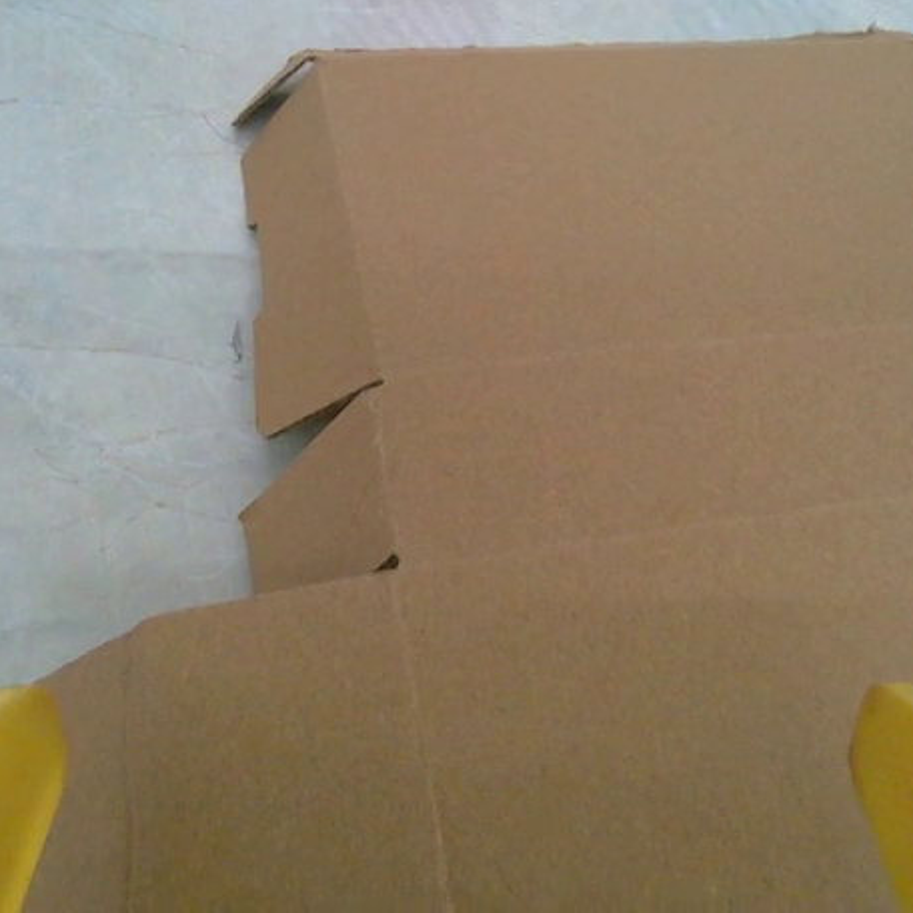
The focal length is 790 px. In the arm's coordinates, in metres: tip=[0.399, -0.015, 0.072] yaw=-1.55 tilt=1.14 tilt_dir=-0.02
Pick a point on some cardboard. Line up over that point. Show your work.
Cardboard: at (663, 455)
Where the gripper would land: (445, 785)
Offset right in the image ~ 0.041 m
Offset up in the image ~ 0.058 m
Image right, in the arm's axes = (cos(yaw), sin(yaw)) = (cos(-1.55), sin(-1.55)) = (0.021, -1.000)
Image up, in the arm's axes = (-sin(yaw), cos(yaw)) = (1.000, 0.021)
Move = offset right * image right + offset up * image up = 0.041 * (0.021, -1.000) + 0.058 * (1.000, 0.021) = (0.059, -0.040) m
New position = tip + move = (0.399, -0.015) + (0.059, -0.040) = (0.458, -0.055) m
Distance to move = sqrt(0.059**2 + (-0.040)**2) = 0.071 m
Lined up before moving (within 0.02 m)? 0.071 >= 0.02, so no
